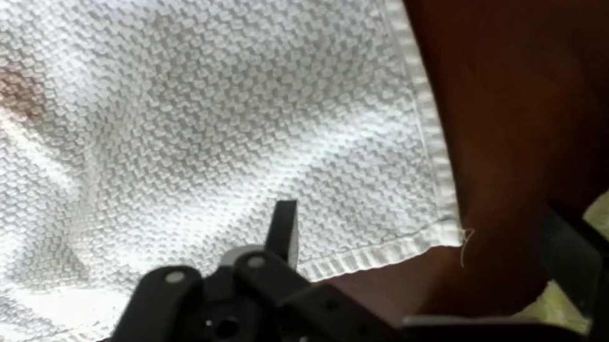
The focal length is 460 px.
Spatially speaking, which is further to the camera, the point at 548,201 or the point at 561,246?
the point at 548,201

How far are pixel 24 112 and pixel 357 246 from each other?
14.6cm

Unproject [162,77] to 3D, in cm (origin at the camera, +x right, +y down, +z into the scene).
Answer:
(-5.2, -3.5, 17.3)

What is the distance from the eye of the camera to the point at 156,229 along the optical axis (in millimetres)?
207

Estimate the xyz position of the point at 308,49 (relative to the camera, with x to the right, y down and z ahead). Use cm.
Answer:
(0.2, -4.3, 16.1)

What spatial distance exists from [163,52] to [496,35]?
117 mm

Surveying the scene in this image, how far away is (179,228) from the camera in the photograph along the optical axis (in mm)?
205

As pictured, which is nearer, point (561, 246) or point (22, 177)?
point (561, 246)

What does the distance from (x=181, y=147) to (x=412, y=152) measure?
9.0 cm

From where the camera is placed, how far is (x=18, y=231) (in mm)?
225

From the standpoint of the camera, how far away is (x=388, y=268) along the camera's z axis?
8.05 inches

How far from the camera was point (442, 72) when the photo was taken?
0.159m

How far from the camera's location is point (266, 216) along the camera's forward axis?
0.641 ft

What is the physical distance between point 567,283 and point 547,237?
1.8cm

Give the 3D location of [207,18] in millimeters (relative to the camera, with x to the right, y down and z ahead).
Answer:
(-34, -53, 162)

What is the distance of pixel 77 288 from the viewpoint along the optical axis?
235 millimetres

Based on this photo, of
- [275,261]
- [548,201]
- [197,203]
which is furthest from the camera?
[197,203]

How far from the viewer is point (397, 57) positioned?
0.155 metres

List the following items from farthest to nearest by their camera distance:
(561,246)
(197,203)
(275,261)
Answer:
(197,203), (561,246), (275,261)

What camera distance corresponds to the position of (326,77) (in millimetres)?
162

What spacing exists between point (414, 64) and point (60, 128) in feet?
0.473

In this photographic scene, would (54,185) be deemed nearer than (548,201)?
No

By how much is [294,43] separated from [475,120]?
2.83 inches
